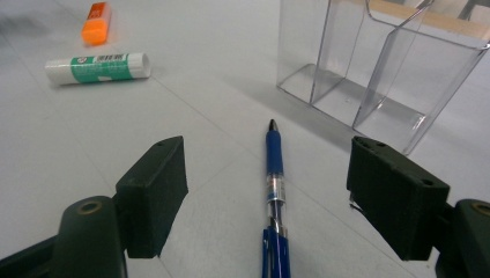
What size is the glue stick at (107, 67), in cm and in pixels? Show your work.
Physical span ≈ 10.0 cm
Endpoints: (46, 72), (149, 65)
Apparent span = √((149 - 46)² + (72 - 65)²) = 103 px
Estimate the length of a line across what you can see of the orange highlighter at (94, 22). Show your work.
Physical span ≈ 3.1 cm
Endpoints: (85, 21), (108, 25)
Apparent span = √((108 - 85)² + (25 - 21)²) = 23 px
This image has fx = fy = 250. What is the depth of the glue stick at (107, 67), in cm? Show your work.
Distance from the camera = focal length · physical span / apparent span = 250 · 10.0 / 103 = 24.3 cm
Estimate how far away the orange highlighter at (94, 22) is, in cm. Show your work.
Distance from the camera = focal length · physical span / apparent span = 250 · 3.1 / 23 = 33.7 cm
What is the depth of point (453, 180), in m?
0.171
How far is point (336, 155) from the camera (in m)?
0.189
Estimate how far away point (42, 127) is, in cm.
22.3
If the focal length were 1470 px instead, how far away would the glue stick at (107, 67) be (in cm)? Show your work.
Distance from the camera = focal length · physical span / apparent span = 1470 · 10.0 / 103 = 142.7 cm
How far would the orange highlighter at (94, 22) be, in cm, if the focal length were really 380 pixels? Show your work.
Distance from the camera = focal length · physical span / apparent span = 380 · 3.1 / 23 = 51.2 cm
